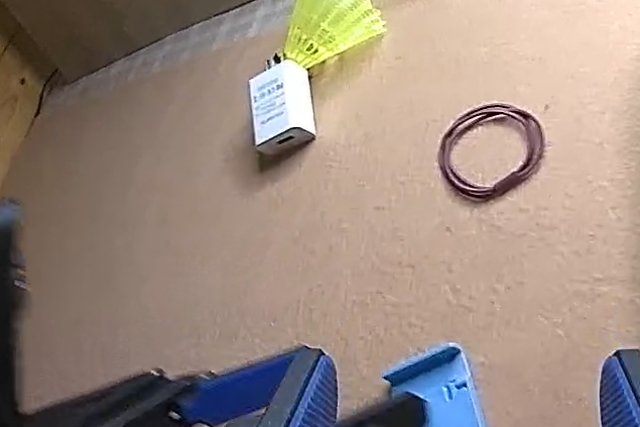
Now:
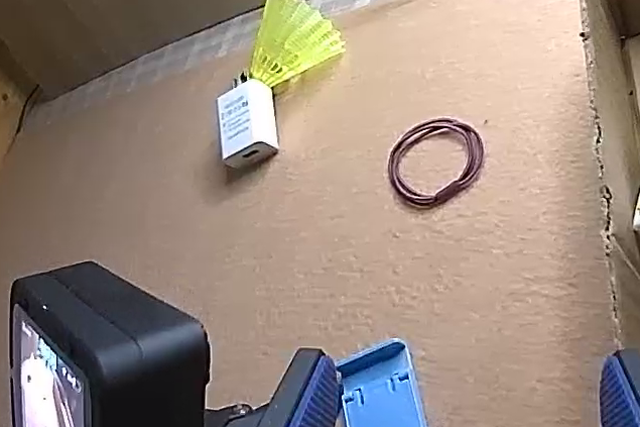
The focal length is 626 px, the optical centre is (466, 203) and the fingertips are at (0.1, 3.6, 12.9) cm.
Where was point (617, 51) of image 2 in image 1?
out of view
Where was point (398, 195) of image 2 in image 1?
[450, 186]
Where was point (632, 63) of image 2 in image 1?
out of view
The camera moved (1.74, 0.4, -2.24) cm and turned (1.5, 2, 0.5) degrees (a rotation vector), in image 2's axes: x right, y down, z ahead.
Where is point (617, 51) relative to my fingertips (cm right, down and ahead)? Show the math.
Same point in image 1: out of view, so can't triangulate
Estimated depth ≈ 27.5 cm
Right of the camera ≈ 6.9 cm
Down from the camera ≈ -6.9 cm
From the fingertips = (right, down, depth) − fingertips = (6.9, -6.9, 27.5) − (0.1, 3.6, 12.9) = (6.8, -10.5, 14.6) cm
Is that point where the fingertips would close? no
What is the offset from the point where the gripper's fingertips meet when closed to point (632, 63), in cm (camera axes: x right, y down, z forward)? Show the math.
Same point in image 1: out of view, so can't triangulate
Estimated depth ≈ 29.3 cm
Right of the camera ≈ 8.1 cm
Down from the camera ≈ -6.9 cm
From the fingertips = (right, down, depth) − fingertips = (8.1, -6.9, 29.3) − (0.1, 3.6, 12.9) = (8.0, -10.5, 16.4) cm
Is that point where the fingertips would close? no
